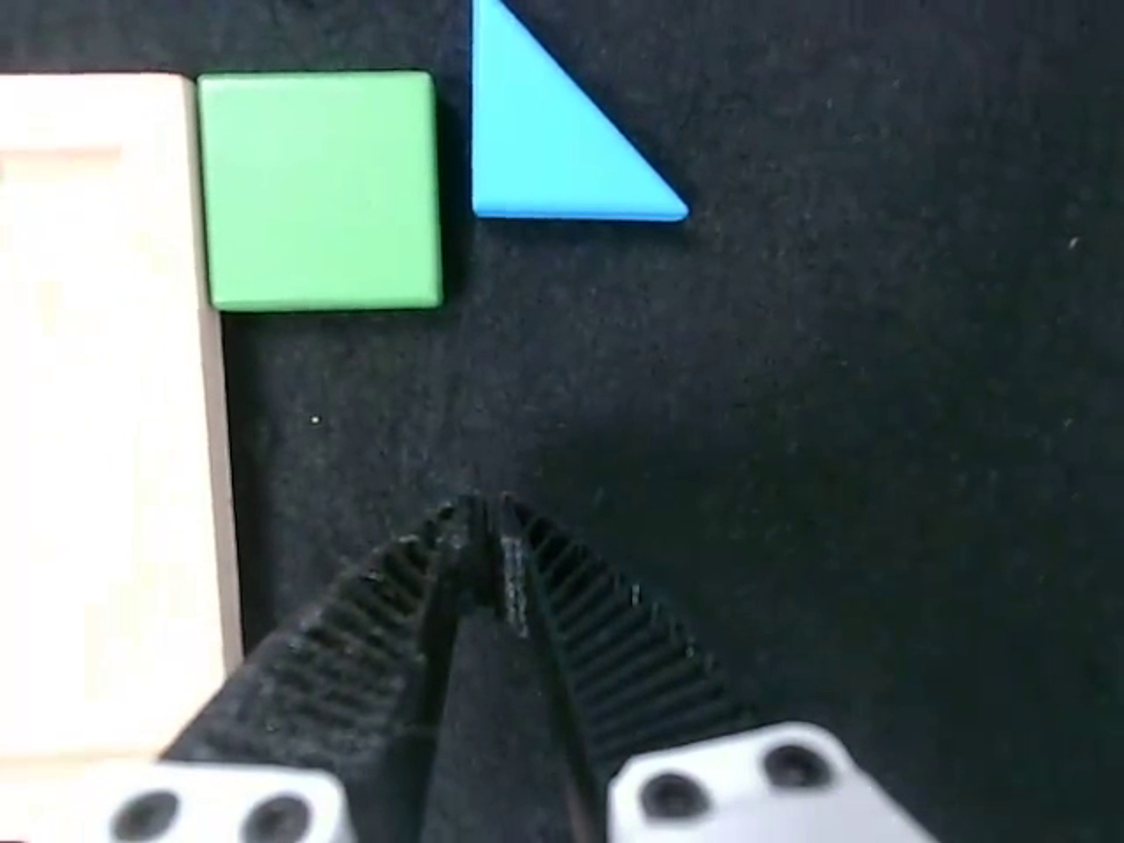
Not the length, the width: how wide is the green square at x=322, y=202, in m? Reply in plain English.
Answer:
The true width of the green square at x=322, y=202 is 0.036m.
In this picture, how far from the camera is the blue triangle at x=552, y=158, in m? Reply in plain English.
Answer:
From the viewpoint of this photo, the blue triangle at x=552, y=158 is 0.126m away.
Find the distance between the green square at x=322, y=202 and the camera. Use m. Reply in plain English.
Answer:
The green square at x=322, y=202 is at a depth of 0.125m.
